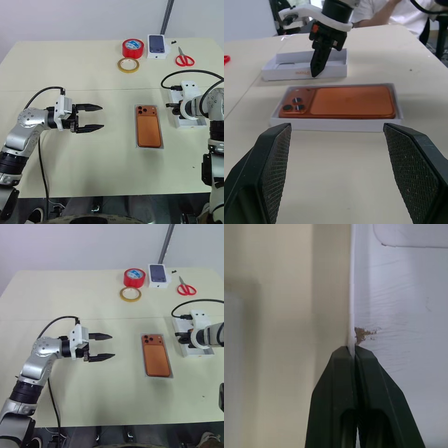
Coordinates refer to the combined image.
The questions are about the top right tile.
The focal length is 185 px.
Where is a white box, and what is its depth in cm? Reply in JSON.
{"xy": [334, 124], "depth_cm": 24.4}
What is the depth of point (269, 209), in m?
0.065
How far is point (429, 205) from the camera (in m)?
0.062
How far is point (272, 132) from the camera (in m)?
0.081
